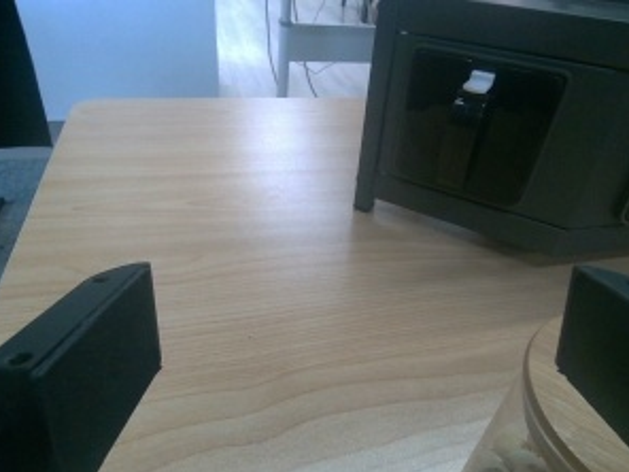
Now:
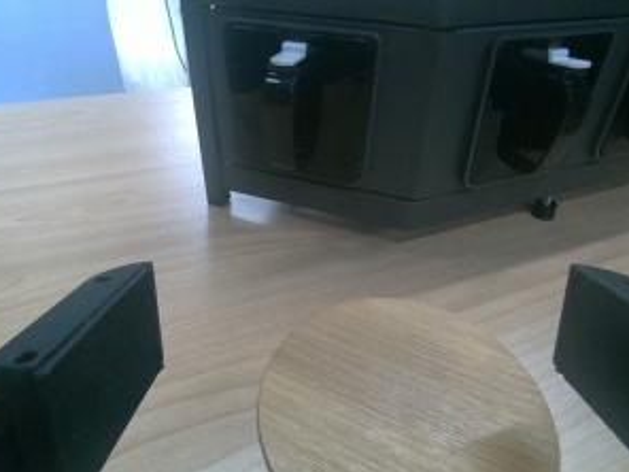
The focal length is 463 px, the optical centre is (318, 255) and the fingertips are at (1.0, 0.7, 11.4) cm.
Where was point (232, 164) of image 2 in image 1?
[388, 175]
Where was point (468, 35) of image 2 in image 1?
out of view
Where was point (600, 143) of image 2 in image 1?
out of view
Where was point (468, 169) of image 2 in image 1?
[627, 205]
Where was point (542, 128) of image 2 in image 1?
out of view
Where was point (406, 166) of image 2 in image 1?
[568, 196]
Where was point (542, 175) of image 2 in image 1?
out of view
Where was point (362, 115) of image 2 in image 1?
[534, 145]
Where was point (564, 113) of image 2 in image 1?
out of view
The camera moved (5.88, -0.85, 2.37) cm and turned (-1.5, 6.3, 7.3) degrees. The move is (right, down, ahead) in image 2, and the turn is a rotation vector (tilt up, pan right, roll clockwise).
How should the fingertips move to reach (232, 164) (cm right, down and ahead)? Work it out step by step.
Match in image 1: (388, 175)
Lens distortion: small
Corrected for the turn = (388, 175) rotated by (1.5, -6.3, -7.3) degrees = (326, 158)
Disparity in x = 326 − 232 = 94 px
Pixels from centre = 326 − 318 = 8 px
Depth = (focal length × move right − pixels from centre × move ahead) ÷ disparity = (463 × 5.88 − 8 × 2.37) ÷ 94 = (2722.44 − 18.96) ÷ 94 = 2703.48 ÷ 94 = 28.8 cm
Right of the camera = (x − centre x) × depth ÷ focal length = (232 − 318) × 28.8 ÷ 463 = -5.3 cm
Down from the camera = (y − centre y) × depth ÷ focal length = (164 − 255) × 28.8 ÷ 463 = -5.7 cm
From the fingertips = (right, down, depth) − fingertips = (-5.3, -5.7, 28.8) − (1.0, 0.7, 11.4) = (-6.3, -6.4, 17.4) cm
Between the fingers? no
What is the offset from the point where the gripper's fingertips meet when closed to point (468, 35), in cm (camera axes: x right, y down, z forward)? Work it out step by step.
Match in image 1: out of view, so can't triangulate
Estimated depth ≈ 21.3 cm
Right of the camera = (x − centre x) × depth ÷ focal length = (468 − 318) × 21.3 ÷ 463 = 6.9 cm
Down from the camera = (y − centre y) × depth ÷ focal length = (35 − 255) × 21.3 ÷ 463 = -10.1 cm
From the fingertips = (right, down, depth) − fingertips = (6.9, -10.1, 21.3) − (1.0, 0.7, 11.4) = (5.9, -10.8, 9.9) cm
Between the fingers? no
